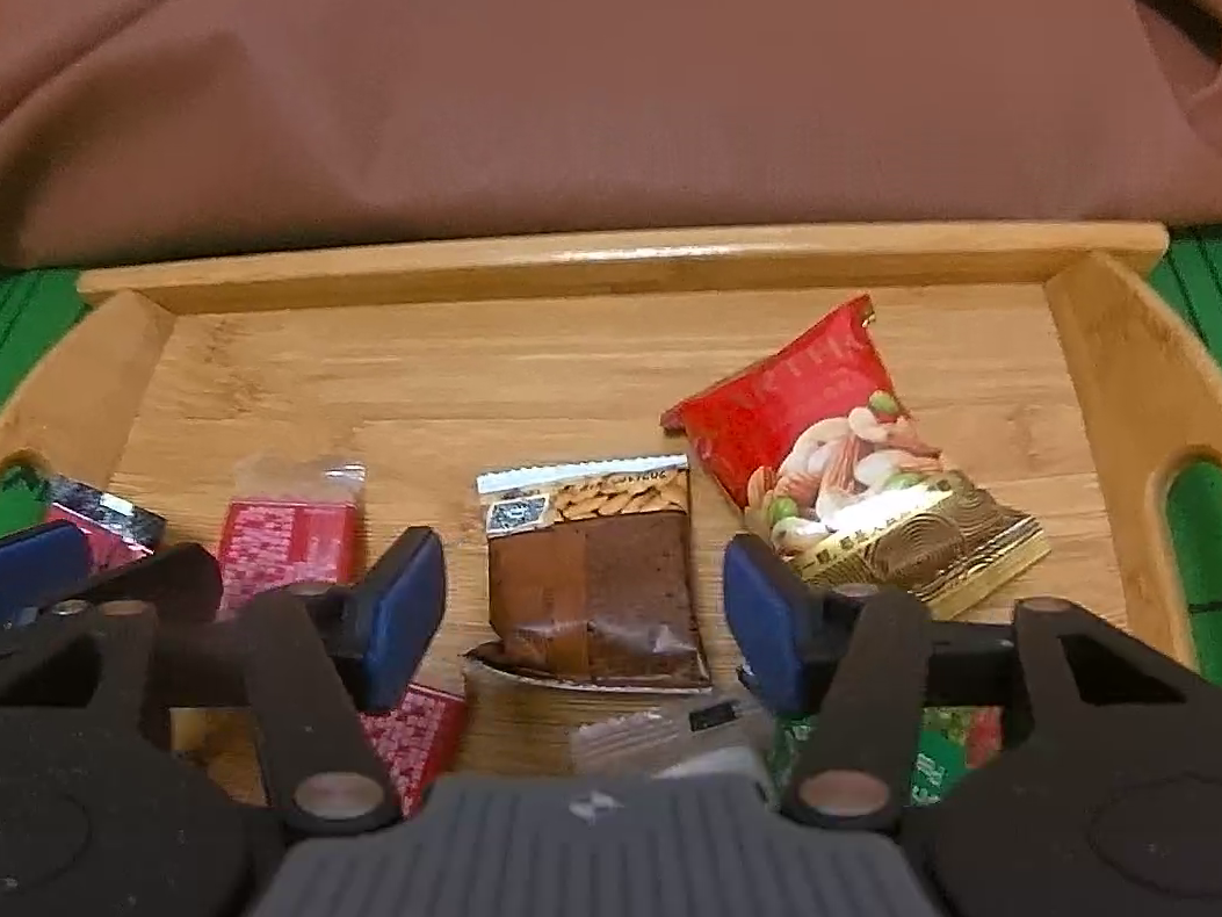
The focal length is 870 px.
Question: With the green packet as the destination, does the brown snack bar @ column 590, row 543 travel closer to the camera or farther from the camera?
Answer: Closer.

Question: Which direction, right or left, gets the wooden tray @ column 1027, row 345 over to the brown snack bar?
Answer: Left.

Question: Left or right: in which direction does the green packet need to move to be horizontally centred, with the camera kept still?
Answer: Left.

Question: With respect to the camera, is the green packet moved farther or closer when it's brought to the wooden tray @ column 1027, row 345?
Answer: Farther.

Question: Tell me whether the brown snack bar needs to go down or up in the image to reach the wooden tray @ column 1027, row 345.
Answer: Up.

